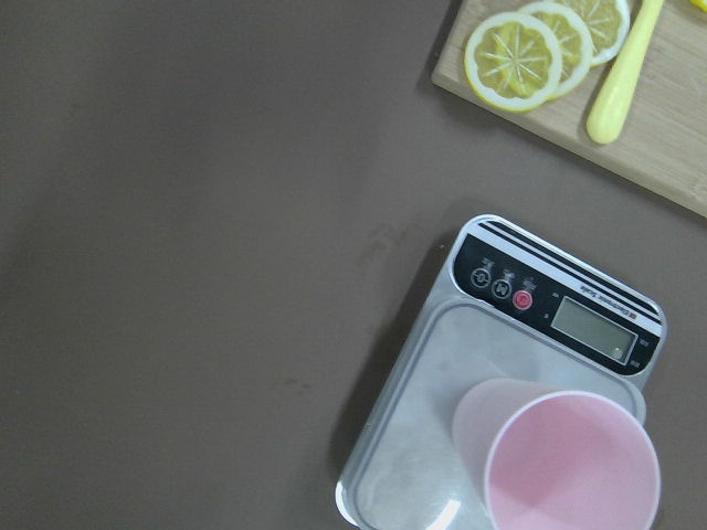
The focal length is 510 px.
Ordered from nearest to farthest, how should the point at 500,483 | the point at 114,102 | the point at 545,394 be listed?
the point at 545,394 < the point at 500,483 < the point at 114,102

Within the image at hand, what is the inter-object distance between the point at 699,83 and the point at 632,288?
0.15m

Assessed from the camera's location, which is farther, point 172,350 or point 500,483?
point 172,350

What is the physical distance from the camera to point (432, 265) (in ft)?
1.08

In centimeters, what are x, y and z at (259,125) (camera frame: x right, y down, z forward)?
(-5.9, -8.9, 32.0)

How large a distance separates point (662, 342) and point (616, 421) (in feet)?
0.35

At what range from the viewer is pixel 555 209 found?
0.34m

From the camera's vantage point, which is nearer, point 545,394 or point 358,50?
point 545,394

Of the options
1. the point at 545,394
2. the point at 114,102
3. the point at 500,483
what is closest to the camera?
the point at 545,394

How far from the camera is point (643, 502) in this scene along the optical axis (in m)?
0.24

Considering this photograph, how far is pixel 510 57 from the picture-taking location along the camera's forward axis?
0.31 metres

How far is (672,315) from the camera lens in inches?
13.73

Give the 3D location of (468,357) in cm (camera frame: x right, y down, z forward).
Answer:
(6.6, 5.2, 29.7)

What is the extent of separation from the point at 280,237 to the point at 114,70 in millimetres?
143

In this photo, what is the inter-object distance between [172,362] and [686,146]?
1.188 ft

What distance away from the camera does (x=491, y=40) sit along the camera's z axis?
1.016 feet

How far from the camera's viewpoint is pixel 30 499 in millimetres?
308

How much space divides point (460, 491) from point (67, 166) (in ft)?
0.99

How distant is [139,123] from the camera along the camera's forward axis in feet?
1.03

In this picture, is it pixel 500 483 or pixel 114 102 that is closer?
pixel 500 483

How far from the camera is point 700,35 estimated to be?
342 millimetres

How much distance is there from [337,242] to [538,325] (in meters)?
0.13

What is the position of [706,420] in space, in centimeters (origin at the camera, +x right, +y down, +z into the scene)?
(24.1, 10.4, 35.0)
